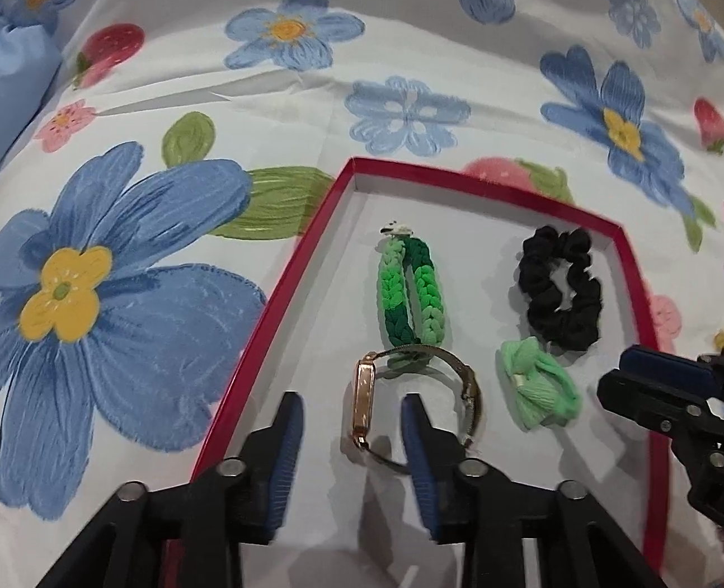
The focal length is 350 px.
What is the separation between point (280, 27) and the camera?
0.911 feet

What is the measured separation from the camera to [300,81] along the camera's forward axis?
27.5 cm

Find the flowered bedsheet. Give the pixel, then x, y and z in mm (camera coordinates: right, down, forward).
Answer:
(103, 293), at (-156, -3, 167)

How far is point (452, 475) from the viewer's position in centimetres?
7.6

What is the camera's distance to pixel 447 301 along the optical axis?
7.46 inches

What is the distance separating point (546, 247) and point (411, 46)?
26.5 cm

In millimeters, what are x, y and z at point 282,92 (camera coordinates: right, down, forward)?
(-71, -186, 273)

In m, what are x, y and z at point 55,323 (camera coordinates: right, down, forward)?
(-0.191, 0.014, 0.152)

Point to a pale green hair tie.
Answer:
[537,384]

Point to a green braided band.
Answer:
[412,293]

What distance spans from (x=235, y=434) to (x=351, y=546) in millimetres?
69

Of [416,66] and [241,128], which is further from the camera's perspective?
[416,66]

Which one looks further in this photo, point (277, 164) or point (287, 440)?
point (277, 164)

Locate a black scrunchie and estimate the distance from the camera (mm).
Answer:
[560,288], 187 mm

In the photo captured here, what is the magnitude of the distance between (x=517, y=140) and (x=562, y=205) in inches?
3.76

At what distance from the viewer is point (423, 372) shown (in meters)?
0.166

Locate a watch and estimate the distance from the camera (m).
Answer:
[364, 399], 0.135 m

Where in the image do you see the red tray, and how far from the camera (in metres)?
(277, 305), 0.164 metres

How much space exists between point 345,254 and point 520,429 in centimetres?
13.7

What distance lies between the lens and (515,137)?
27.3 cm

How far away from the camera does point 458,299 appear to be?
0.627ft

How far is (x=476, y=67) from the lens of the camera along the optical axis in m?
0.310
